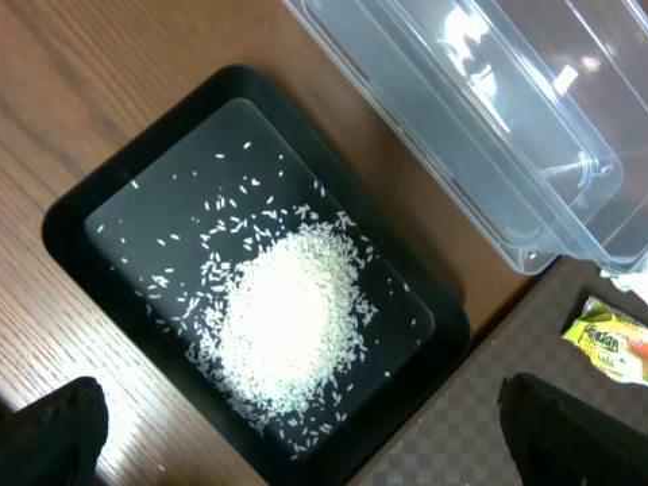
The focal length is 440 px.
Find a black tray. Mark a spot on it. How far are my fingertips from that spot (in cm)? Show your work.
Where the fingertips would meet: pixel (296, 399), depth ≈ 9.5 cm
Black tray: pixel (137, 204), depth ≈ 32.6 cm
Forward = object depth - fingertip depth = 32.6 - 9.5 = 23.1 cm
Right of the fingertips ≈ -12.1 cm
Down from the fingertips ≈ -6.3 cm
Straight-line distance = √(forward² + right² + down²) = √(23.1² + (-12.1)² + (-6.3)²) = 26.8 cm
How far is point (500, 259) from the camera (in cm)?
37.2
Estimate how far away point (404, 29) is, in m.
0.26
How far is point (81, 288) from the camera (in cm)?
30.2
